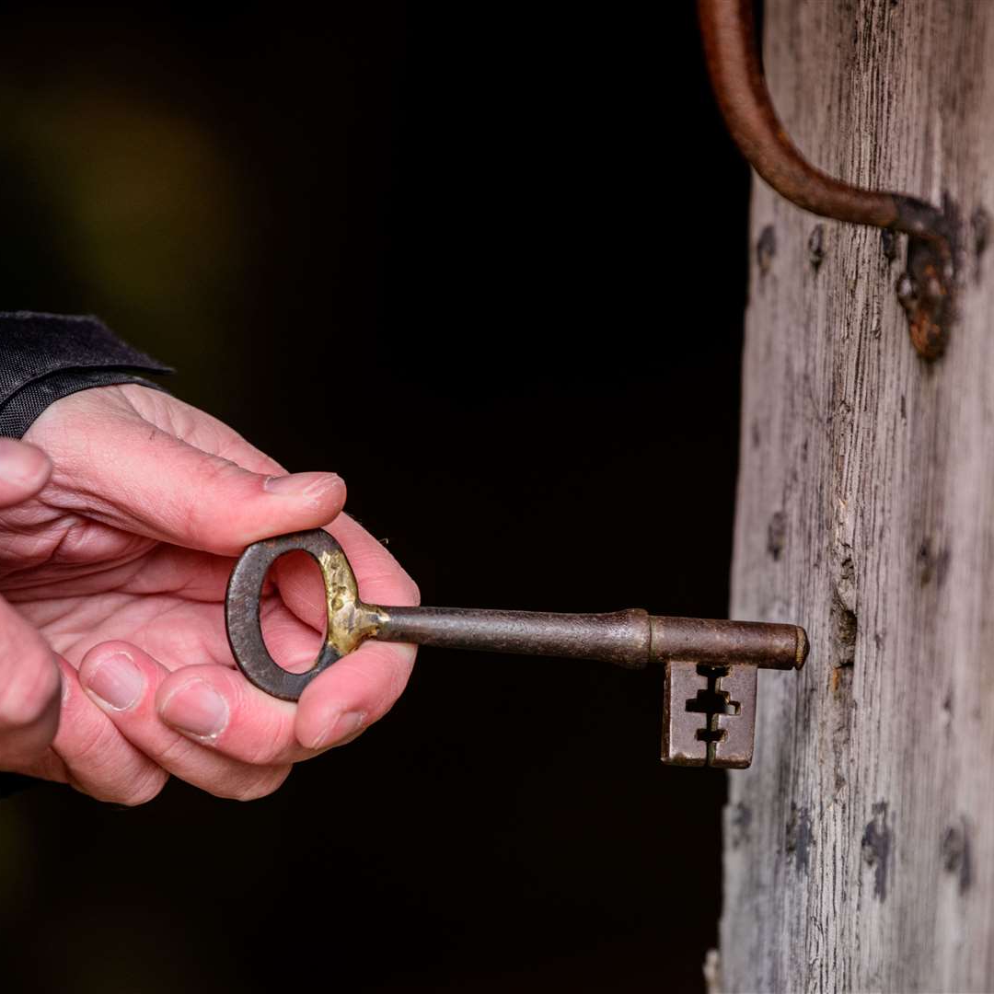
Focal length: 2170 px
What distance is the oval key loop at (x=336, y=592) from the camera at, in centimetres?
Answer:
47.4 centimeters
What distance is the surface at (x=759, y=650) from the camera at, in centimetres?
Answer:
46.4 centimeters
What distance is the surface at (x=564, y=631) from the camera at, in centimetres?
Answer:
46.7 centimeters
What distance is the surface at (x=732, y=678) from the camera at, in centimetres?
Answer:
47.3 centimeters
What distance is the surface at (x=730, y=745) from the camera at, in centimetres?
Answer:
47.5 centimeters
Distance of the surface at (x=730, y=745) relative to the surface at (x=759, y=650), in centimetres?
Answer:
2.5 centimeters
